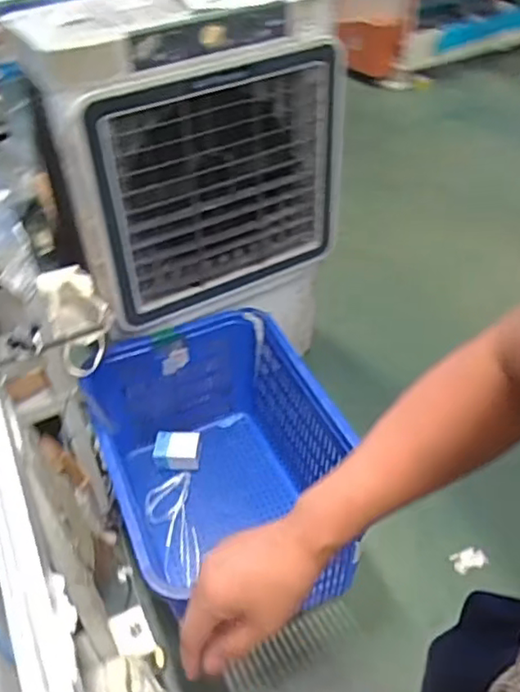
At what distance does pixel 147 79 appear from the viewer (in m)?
1.24

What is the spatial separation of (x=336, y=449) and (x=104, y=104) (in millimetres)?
905

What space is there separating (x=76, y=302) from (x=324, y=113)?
77.3 centimetres

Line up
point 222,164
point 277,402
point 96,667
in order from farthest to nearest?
1. point 277,402
2. point 222,164
3. point 96,667

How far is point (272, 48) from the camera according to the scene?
1.35m

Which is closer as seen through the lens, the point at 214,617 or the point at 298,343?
the point at 214,617

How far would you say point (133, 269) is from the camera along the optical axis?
4.881ft

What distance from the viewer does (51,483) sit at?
935 millimetres

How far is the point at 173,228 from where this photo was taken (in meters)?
1.50

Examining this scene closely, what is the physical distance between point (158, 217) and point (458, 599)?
3.786 ft

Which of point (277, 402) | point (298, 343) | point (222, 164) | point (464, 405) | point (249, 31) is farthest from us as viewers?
point (298, 343)

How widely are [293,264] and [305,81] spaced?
520mm

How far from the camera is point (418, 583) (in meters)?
1.52

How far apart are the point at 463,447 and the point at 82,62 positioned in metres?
1.10

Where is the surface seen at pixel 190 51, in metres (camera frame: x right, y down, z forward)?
(-0.144, -0.611, 1.250)

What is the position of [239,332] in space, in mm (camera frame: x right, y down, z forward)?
(-60, -40, 1750)

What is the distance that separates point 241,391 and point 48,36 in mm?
1089

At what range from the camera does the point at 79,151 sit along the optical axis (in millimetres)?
1211

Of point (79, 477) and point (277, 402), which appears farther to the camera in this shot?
point (277, 402)

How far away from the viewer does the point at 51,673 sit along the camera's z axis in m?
0.51

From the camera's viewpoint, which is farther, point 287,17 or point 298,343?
point 298,343

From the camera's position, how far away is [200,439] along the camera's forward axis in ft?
6.02

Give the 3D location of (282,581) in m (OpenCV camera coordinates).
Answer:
(0.015, 0.173, 0.463)
